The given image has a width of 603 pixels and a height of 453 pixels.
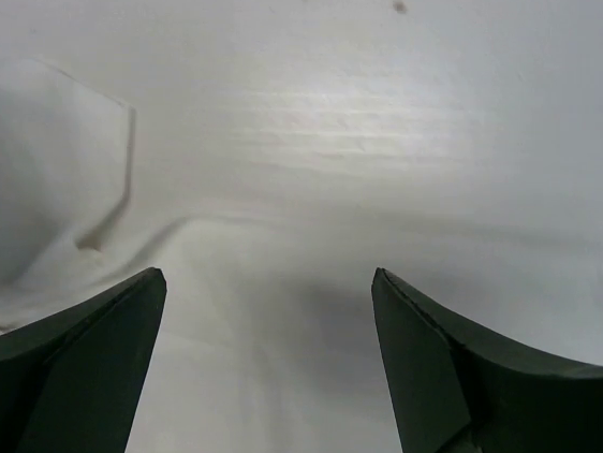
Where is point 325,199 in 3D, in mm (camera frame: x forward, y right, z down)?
(254, 14, -16)

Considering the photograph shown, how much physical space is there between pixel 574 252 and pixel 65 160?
0.321 metres

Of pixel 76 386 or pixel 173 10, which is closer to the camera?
pixel 76 386

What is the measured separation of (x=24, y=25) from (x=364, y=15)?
22.8 cm

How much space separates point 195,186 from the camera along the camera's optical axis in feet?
0.879

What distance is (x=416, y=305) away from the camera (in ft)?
0.349

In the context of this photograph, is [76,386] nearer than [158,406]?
Yes

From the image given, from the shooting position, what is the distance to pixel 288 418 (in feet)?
0.904

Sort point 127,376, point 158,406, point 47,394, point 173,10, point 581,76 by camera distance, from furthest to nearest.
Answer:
1. point 158,406
2. point 173,10
3. point 581,76
4. point 127,376
5. point 47,394

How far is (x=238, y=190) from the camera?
0.263 meters

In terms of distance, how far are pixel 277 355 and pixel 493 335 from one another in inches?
7.89

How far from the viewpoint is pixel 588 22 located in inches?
8.63

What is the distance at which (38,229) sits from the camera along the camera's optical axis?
294 millimetres

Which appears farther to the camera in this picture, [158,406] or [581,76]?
[158,406]

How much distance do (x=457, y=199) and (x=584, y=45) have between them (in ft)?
0.323

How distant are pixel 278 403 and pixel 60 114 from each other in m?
0.244

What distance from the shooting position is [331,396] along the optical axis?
268 millimetres

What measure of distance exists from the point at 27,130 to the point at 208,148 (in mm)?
137

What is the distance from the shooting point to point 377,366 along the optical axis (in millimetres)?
260

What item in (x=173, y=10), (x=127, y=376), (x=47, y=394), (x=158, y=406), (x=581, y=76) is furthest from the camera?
(x=158, y=406)

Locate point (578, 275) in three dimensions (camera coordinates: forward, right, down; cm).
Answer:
(23.4, 15.2, 2.7)

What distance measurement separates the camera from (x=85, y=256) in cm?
28.9

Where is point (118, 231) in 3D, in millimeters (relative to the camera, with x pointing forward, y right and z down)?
(282, -125, 3)
